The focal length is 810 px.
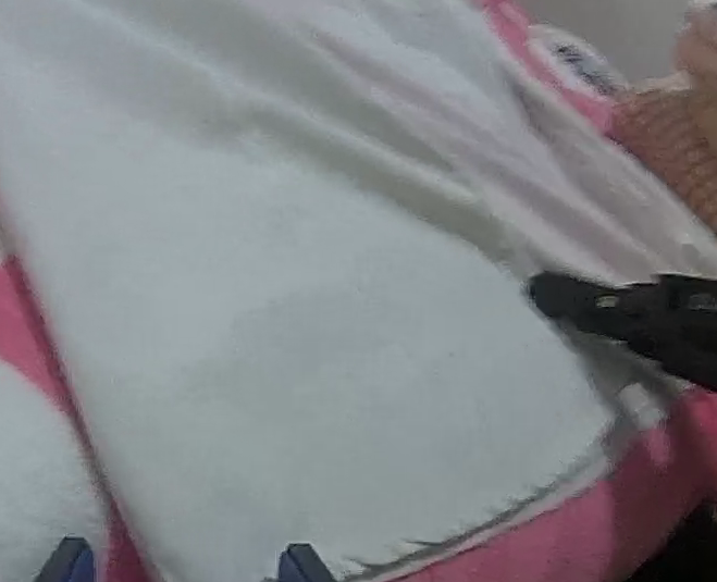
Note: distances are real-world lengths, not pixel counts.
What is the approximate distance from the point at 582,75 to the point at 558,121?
36.2cm

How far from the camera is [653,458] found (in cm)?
31.8

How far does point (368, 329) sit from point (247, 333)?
0.158 feet

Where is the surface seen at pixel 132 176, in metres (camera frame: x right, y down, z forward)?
(-0.065, -0.034, 0.230)

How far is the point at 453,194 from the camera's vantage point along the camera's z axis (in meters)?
0.32

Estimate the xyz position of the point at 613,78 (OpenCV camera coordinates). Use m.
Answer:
(0.304, -0.246, 0.893)

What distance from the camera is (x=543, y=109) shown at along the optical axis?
506 millimetres

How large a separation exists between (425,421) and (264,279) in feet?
0.20

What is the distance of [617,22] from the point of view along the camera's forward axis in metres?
1.59

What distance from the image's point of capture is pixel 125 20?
0.943 feet

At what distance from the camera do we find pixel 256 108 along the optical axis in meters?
0.29

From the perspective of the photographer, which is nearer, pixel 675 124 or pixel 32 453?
pixel 32 453

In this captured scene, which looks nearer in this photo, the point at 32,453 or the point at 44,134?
the point at 32,453

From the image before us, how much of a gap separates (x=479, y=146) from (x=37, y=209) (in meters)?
0.25

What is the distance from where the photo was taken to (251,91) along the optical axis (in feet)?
0.96

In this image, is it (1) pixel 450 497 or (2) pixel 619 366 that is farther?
(2) pixel 619 366

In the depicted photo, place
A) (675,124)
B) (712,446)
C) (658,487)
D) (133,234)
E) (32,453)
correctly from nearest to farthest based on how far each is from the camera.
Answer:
(32,453) < (133,234) < (658,487) < (712,446) < (675,124)

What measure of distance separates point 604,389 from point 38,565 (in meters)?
0.23

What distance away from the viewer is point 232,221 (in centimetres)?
24.4

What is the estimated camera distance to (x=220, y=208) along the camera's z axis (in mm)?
246

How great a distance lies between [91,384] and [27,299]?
1.08 inches

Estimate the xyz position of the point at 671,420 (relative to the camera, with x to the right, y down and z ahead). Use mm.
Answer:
(143, 54, 343)

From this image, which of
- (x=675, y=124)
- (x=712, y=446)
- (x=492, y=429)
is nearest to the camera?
(x=492, y=429)
